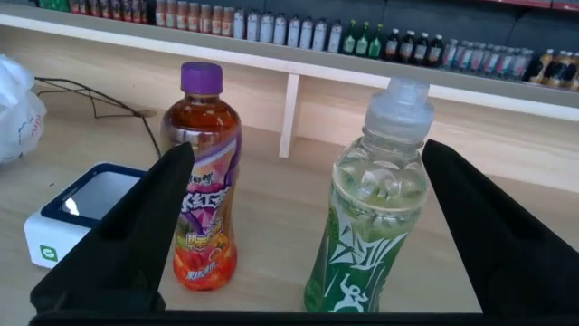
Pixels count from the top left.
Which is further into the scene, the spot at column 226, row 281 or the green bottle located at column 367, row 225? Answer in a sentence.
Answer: The spot at column 226, row 281 sits farther back.
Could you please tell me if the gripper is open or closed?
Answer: It is open.
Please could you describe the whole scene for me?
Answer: A bottle of reddish-brown drink with a purple cap and a green-labelled bottle with a clear cap stand on a light wooden surface, with black gripper fingers in the foreground. To the left are a white device with a dark screen, a black cable and part of a white plastic bag. Along the back, a shelf holds a long row of assorted drink bottles and cans.
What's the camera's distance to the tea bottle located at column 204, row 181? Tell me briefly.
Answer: Around 217 mm.
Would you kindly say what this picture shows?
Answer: The picture shows a gripper's dark fingers in front of two drink bottles standing on a light wooden counter, with a shelf of many small bottles and cans behind them.
